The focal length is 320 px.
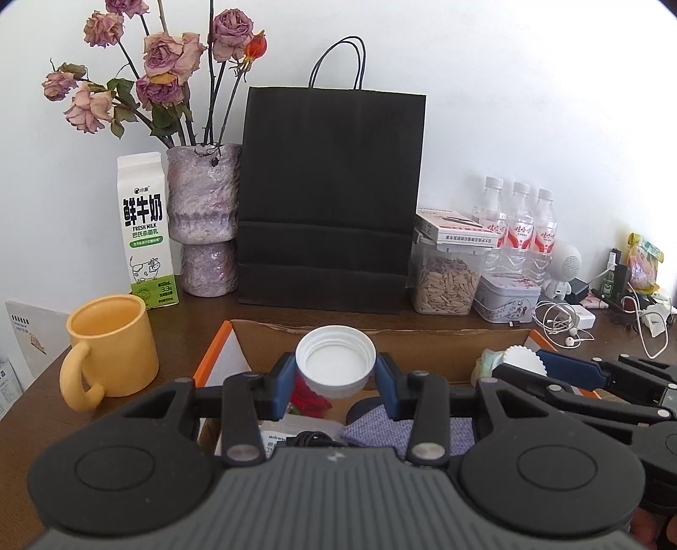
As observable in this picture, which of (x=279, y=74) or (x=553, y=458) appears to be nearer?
(x=553, y=458)

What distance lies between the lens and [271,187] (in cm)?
42.5

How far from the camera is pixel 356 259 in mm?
458

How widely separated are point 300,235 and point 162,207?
8.18 inches

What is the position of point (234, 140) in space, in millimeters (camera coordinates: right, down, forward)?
(-177, -246, 486)

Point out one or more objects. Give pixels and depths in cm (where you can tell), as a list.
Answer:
- wide white lid [336, 364]: 15.3 cm
- brown table [50, 406]
- cardboard box [381, 338]
- black paper bag [332, 199]: 43.0 cm
- yellow mug [112, 345]: 23.6 cm

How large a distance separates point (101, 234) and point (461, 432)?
0.74 metres

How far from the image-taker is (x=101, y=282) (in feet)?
1.95

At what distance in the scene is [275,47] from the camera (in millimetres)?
429

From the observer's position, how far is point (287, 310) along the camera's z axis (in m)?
0.48

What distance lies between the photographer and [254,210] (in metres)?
0.44

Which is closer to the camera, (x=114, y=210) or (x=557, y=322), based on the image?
(x=557, y=322)

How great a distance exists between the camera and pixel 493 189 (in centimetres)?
49.5

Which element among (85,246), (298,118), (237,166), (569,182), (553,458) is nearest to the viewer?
(553,458)

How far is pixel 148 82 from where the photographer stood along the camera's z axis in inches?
10.70

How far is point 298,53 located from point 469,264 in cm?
45.4

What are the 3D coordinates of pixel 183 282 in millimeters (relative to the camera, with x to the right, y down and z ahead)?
(-259, 0, 489)

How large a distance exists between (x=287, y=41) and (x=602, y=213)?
753 millimetres
